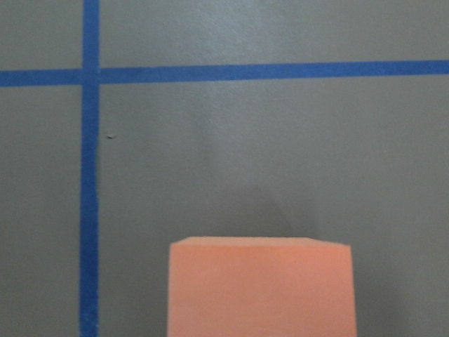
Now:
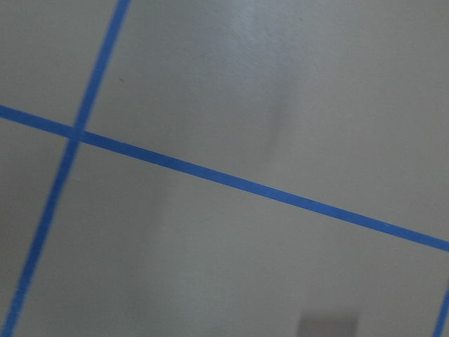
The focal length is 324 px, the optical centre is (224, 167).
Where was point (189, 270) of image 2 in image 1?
[319, 213]
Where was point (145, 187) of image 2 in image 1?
[209, 116]
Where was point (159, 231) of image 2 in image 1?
[252, 170]
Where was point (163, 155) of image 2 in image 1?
[217, 66]
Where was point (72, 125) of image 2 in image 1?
[81, 67]
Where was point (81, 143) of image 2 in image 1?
[102, 87]
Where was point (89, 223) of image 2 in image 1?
[149, 192]
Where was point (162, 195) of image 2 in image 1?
[237, 119]
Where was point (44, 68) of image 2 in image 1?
[27, 12]
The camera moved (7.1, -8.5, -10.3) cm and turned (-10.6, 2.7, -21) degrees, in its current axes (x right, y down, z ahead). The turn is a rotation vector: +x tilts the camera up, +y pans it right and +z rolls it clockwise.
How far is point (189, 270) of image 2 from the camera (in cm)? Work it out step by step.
Same point in image 1: (319, 213)
Lens distortion: small
Without the rotation = (319, 213) rotated by (10.6, -2.7, 21) degrees = (290, 181)
Shift in x = 290 − 189 = 101 px
Pixels from centre = 290 − 224 = 66 px
Depth = (focal length × move right − pixels from centre × move ahead) / shift = (324 × 7.1 − 66 × (-10.3)) / 101 = (2300.4 − (-679.8)) / 101 = 2980.2 / 101 = 29.5 cm
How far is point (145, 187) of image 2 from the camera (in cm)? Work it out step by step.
Same point in image 1: (209, 116)
Lens distortion: small
Without the rotation = (209, 116) rotated by (10.6, -2.7, 21) degrees = (224, 48)
Shift in y = 48 − 187 = -139 px
Pixels from centre = 48 − 167 = -119 px
Depth = (focal length × move down − pixels from centre × move ahead) / shift = (324 × (-8.5) − (-119) × (-10.3)) / (-139) = (-2754 − 1225.7) / (-139) = -3979.7 / (-139) = 28.6 cm
